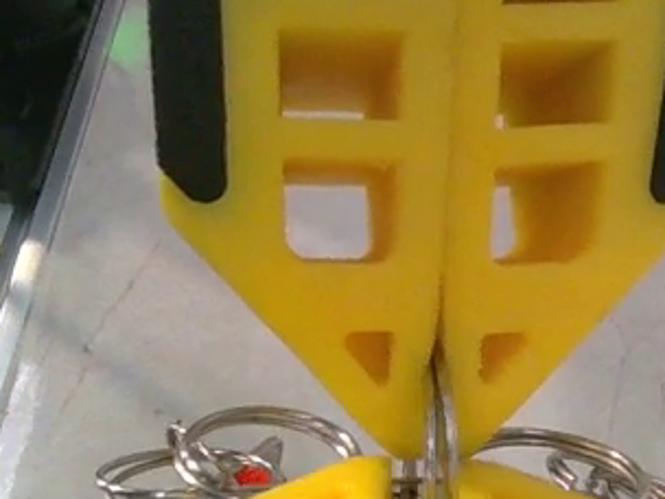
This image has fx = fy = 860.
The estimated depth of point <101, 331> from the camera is 13.2 in.
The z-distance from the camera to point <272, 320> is 3.2 in.
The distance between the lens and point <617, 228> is 3.2 in.
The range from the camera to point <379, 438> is 3.4 in.
